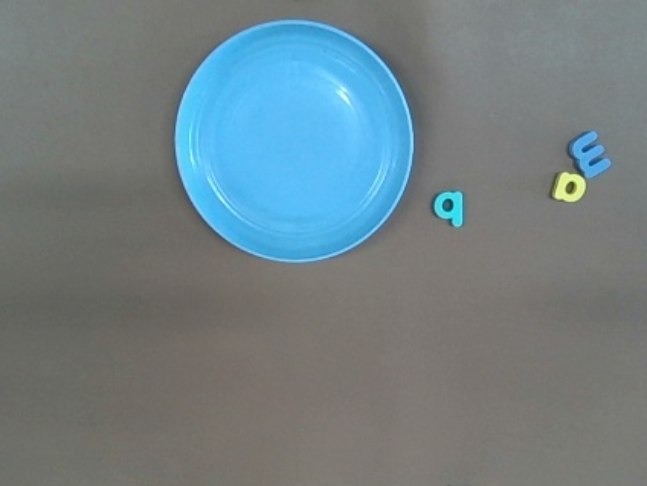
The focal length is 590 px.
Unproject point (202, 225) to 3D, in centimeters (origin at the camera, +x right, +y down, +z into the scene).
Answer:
(-11.0, -1.5, 53.4)

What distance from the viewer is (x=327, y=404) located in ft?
1.90

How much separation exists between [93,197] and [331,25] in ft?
0.84

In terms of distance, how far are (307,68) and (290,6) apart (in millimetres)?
49

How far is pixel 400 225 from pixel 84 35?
313 mm

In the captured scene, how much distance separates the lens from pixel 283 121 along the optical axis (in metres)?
0.51

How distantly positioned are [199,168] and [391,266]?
0.633ft

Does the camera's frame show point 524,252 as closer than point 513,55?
No

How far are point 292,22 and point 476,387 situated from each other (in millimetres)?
375

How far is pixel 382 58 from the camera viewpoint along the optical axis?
50.2cm

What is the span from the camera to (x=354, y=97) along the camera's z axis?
506mm

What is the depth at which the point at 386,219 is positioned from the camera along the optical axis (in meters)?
0.54

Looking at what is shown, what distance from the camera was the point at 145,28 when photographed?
492 mm

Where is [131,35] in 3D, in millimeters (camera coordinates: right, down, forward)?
(-159, -171, 493)

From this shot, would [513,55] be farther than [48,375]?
No

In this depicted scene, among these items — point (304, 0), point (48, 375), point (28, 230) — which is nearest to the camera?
point (304, 0)

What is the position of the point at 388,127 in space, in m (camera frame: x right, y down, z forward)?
(0.054, -0.097, 0.507)

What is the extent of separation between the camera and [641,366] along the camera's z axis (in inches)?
22.60

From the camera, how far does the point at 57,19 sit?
0.49 meters

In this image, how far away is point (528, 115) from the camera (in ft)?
1.69

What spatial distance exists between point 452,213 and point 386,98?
0.12 meters

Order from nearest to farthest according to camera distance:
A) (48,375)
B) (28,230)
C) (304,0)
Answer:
(304,0), (28,230), (48,375)
